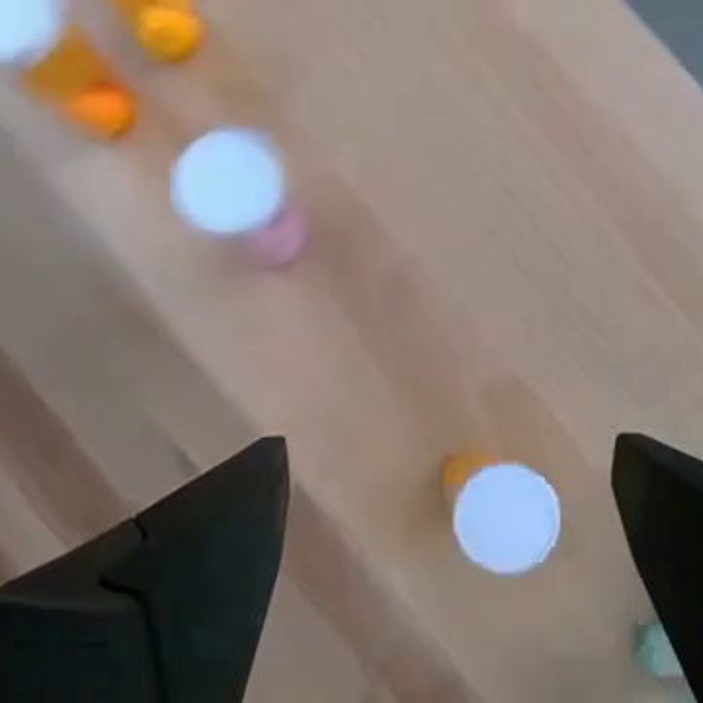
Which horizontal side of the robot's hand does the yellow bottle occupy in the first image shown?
left
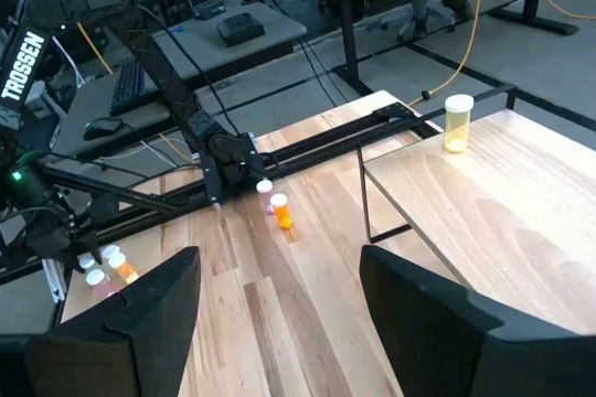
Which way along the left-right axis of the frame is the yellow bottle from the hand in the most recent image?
right
